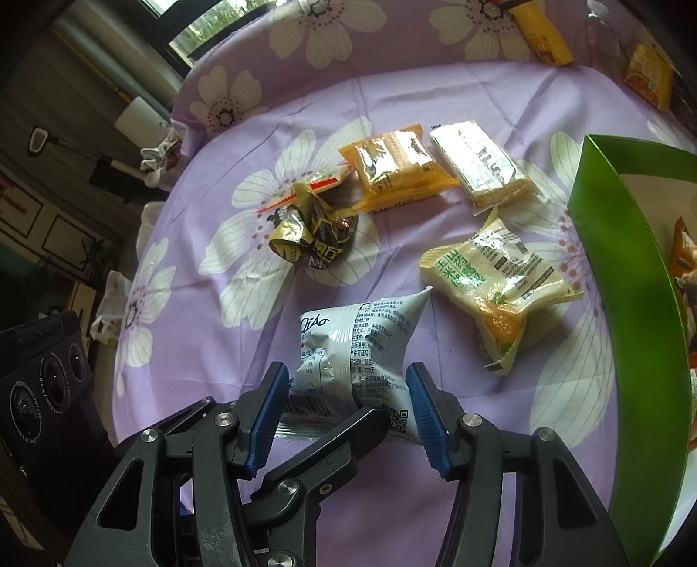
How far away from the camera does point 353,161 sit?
229 mm

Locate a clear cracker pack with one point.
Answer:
(479, 170)

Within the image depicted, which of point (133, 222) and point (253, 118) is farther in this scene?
point (133, 222)

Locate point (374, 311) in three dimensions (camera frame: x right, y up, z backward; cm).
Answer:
(1.2, -0.6, -11.2)

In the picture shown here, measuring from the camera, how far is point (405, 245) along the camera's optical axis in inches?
7.54

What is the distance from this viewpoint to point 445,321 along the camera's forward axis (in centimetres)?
16.4

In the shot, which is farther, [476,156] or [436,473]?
[476,156]

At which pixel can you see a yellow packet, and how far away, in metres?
(492, 279), 0.136 metres

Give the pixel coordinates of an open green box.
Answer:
(619, 271)

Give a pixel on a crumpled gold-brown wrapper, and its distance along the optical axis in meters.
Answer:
(305, 236), 0.178 meters

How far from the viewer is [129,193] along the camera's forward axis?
93.0 cm

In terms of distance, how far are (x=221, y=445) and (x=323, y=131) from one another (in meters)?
0.35

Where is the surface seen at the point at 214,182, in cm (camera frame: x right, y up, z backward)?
(-21.2, 18.6, -36.4)

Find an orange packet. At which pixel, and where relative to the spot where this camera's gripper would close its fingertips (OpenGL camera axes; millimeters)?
(392, 170), offset (35, 135, -60)

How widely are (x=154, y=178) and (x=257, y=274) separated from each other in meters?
0.56

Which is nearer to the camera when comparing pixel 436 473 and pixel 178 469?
pixel 178 469

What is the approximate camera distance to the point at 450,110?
233 millimetres

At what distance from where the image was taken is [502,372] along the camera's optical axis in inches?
4.98

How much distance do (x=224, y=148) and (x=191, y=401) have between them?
0.43 meters

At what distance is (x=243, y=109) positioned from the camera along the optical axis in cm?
46.2

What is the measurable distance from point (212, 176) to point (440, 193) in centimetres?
36.8

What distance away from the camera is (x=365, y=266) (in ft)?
0.66
